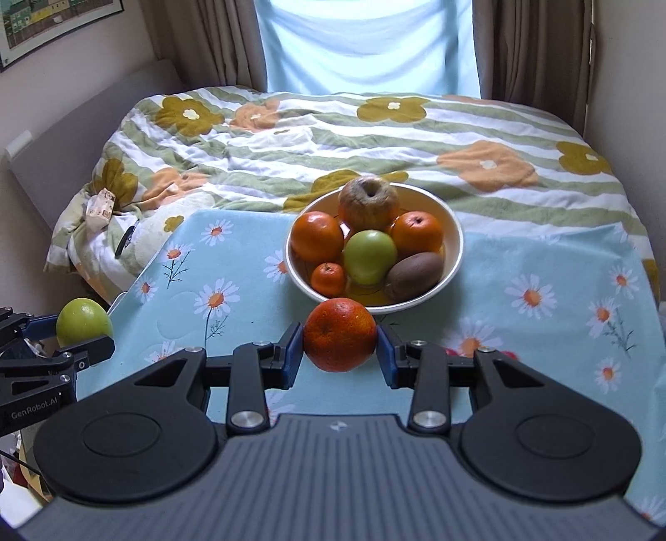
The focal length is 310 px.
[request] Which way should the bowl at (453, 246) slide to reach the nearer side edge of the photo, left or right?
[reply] Right.
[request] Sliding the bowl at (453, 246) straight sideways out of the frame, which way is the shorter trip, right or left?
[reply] Right.
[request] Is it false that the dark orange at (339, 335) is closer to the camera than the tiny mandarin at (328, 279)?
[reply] No.
